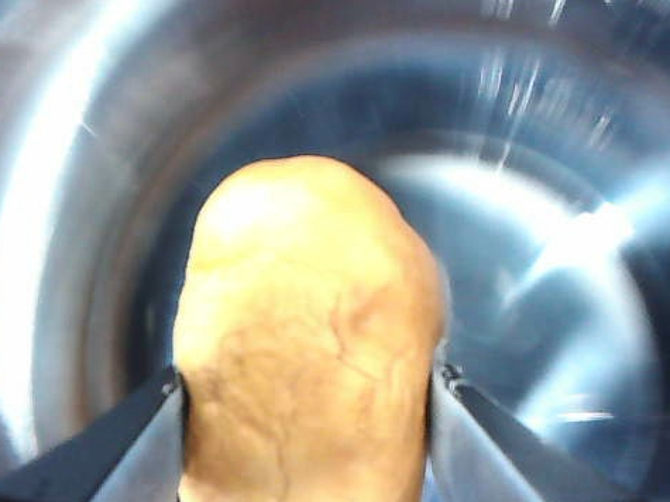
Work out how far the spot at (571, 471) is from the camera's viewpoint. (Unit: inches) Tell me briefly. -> Around 3.6 in.
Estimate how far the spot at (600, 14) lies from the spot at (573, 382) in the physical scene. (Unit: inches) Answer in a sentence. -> They're about 4.3 in apart.
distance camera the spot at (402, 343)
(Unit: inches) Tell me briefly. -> 4.5 in or so.
